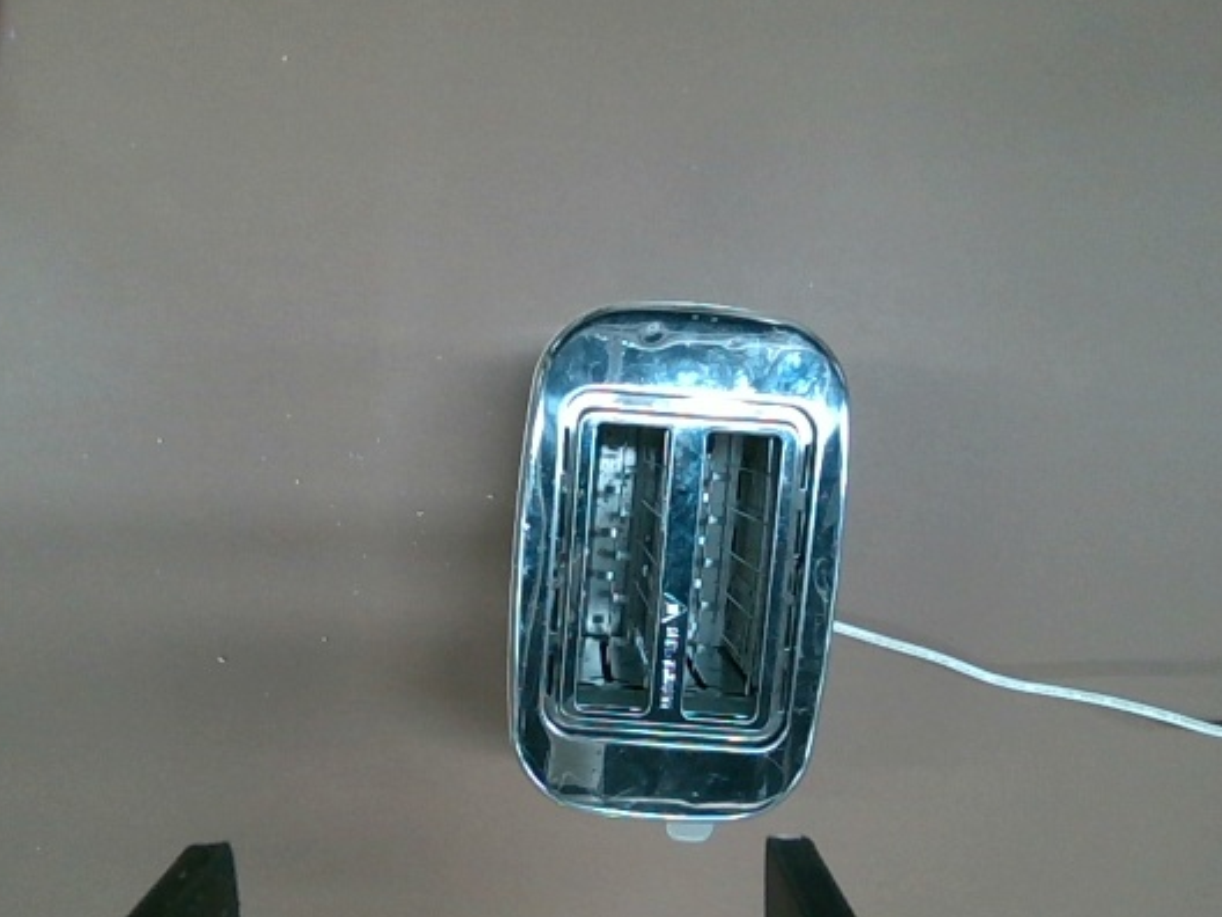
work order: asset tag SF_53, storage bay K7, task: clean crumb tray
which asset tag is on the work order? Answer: the asset tag is SF_53.
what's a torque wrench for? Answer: it's for tightening bolts or nuts to a specific torque.
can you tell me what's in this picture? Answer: a shiny two-slot toaster seen from above on a plain brownish-grey surface, with a pale cord running off to the right and two dark gripper tips at the bottom edge.
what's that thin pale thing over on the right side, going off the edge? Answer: a power cord
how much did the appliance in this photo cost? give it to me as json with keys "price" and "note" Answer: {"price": null, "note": "can't tell the price from a photo"}
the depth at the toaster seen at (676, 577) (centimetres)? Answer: Around 42.8 cm.
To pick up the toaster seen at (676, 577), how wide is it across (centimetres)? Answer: Around 15.8 cm.
